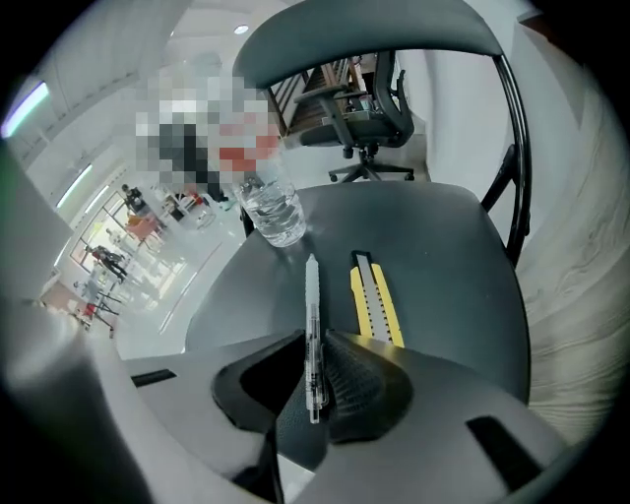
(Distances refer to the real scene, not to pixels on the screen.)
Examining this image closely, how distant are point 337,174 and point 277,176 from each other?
1.173m

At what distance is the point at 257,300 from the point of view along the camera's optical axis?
0.149 meters

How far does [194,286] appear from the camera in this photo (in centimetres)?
100.3

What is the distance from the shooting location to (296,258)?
6.78 inches

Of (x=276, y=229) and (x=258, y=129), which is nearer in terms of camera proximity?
(x=258, y=129)

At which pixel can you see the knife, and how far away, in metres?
[376, 305], 0.104 metres

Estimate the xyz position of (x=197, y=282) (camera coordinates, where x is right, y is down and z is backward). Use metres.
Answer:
(-0.984, 0.228, -1.027)

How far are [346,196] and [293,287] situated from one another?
0.169 m

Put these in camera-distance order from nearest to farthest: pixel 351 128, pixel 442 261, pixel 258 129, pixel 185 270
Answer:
pixel 258 129 < pixel 442 261 < pixel 351 128 < pixel 185 270

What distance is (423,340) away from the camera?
8.3 centimetres

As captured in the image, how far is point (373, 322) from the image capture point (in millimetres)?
97

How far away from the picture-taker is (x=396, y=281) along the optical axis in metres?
0.119

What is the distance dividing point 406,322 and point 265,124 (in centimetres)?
19.2

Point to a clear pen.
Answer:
(313, 324)

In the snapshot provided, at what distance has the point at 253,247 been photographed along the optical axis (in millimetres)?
213

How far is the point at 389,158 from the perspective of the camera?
990 mm

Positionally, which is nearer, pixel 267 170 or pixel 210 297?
pixel 267 170

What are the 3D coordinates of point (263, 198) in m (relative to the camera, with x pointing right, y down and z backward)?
(-0.049, -0.052, -0.128)

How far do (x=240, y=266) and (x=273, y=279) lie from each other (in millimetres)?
66
